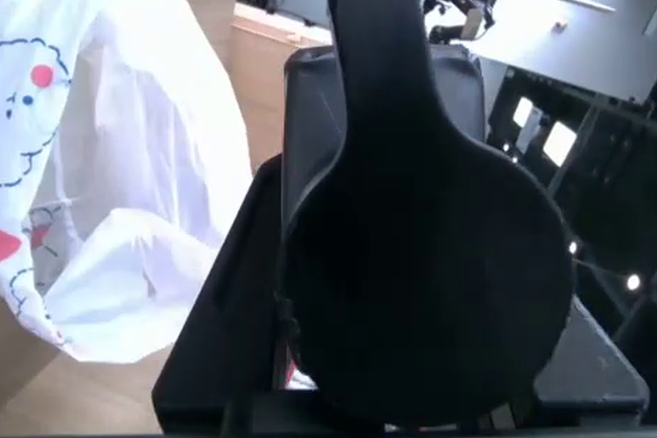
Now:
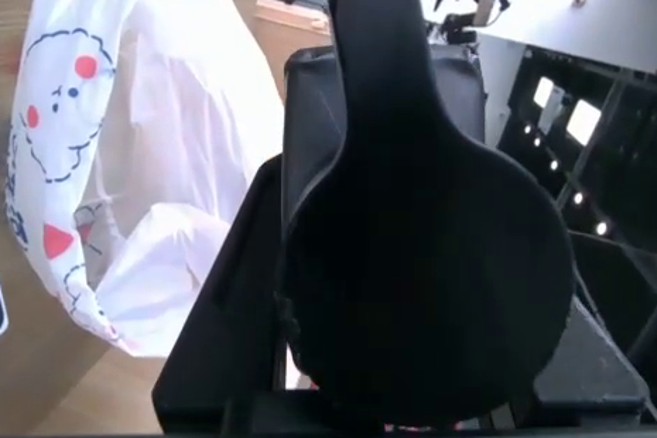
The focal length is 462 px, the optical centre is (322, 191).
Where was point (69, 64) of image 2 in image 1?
[25, 72]
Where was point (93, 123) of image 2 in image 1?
[47, 131]
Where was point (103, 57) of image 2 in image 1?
[60, 67]
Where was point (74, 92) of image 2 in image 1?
[28, 100]
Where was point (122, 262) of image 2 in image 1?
[77, 265]
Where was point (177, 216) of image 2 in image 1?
[136, 222]
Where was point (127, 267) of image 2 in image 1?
[82, 271]
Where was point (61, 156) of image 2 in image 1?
[12, 161]
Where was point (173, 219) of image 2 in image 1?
[132, 225]
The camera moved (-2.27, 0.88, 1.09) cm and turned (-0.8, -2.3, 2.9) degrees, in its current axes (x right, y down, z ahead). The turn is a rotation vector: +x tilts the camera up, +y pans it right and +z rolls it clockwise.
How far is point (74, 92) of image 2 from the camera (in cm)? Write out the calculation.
Same point in image 1: (28, 100)
Lens distortion: small
Without the rotation = (28, 100) rotated by (0.8, 2.3, -2.9) degrees = (48, 110)
Disparity in x = 48 - 74 = -26 px
Pixels from centre = 48 - 322 = -274 px
Depth = (focal length * move right - pixels from centre * move ahead) / disparity = (462 * (-2.27) - (-274) * 1.09) / (-26) = (-1048.74 - (-298.66)) / (-26) = -750.08 / (-26) = 28.8 cm
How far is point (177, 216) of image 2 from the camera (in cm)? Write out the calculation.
Same point in image 1: (136, 222)
Lens distortion: small
Without the rotation = (136, 222) rotated by (0.8, 2.3, -2.9) degrees = (159, 224)
Disparity in x = 159 - 177 = -18 px
Pixels from centre = 159 - 322 = -163 px
Depth = (focal length * move right - pixels from centre * move ahead) / disparity = (462 * (-2.27) - (-163) * 1.09) / (-18) = (-1048.74 - (-177.67)) / (-18) = -871.07 / (-18) = 48.4 cm
